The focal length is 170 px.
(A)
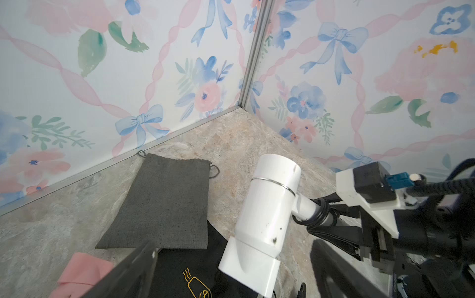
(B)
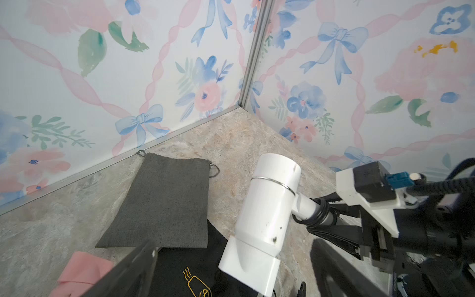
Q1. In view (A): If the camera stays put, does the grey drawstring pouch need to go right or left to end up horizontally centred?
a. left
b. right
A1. b.

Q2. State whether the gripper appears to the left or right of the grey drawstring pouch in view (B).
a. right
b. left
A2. a.

